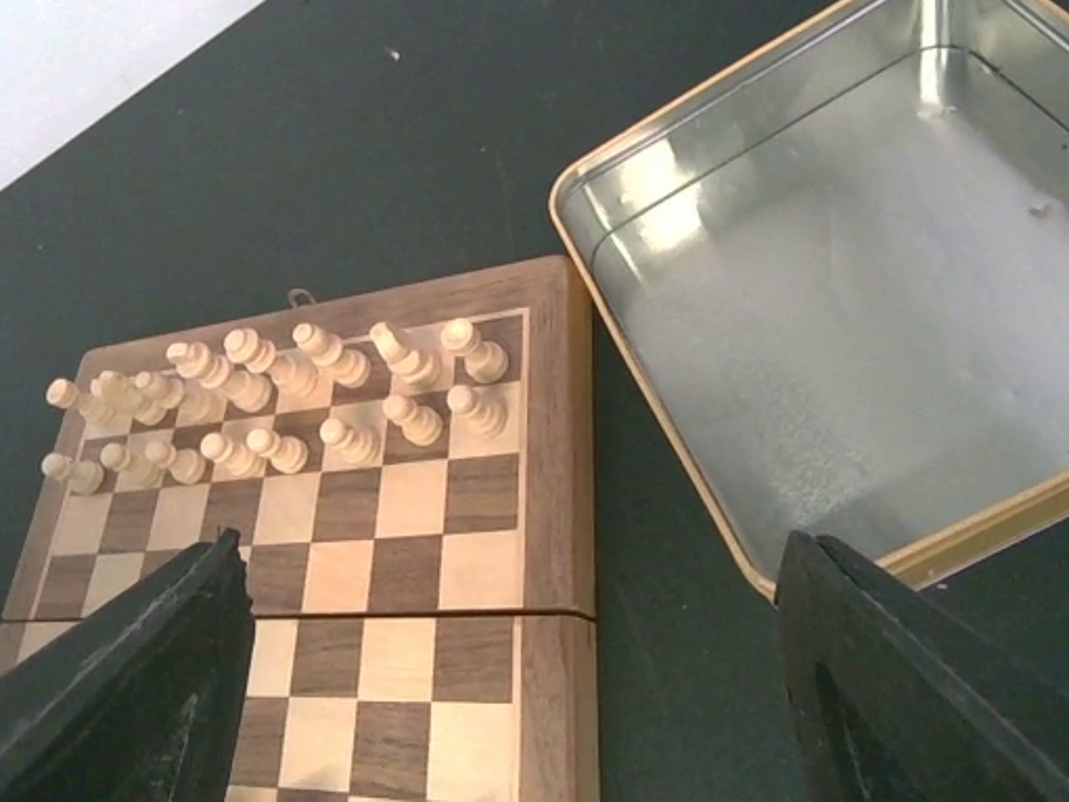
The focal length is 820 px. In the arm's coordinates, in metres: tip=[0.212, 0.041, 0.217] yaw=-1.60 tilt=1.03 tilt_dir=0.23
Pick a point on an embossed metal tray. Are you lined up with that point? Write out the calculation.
Embossed metal tray: at (871, 262)
Going straight down, the gripper lands at: (768, 709)
Error right in the image ≈ 0.064 m
Error up in the image ≈ 0.154 m
Image right, in the arm's axes = (cos(yaw), sin(yaw)) = (cos(-1.60), sin(-1.60)) = (-0.029, -1.000)
Image up, in the arm's axes = (-sin(yaw), cos(yaw)) = (1.000, -0.029)
Move = error right × image right + error up × image up = 0.064 × (-0.029, -1.000) + 0.154 × (1.000, -0.029) = (0.152, -0.068) m
New position = tip + move = (0.212, 0.041) + (0.152, -0.068) = (0.364, -0.027) m
Length of the move = √(0.152² + (-0.068)²) = 0.167 m
Lined up (within 0.02 m)? 0.167 ≥ 0.02, so no
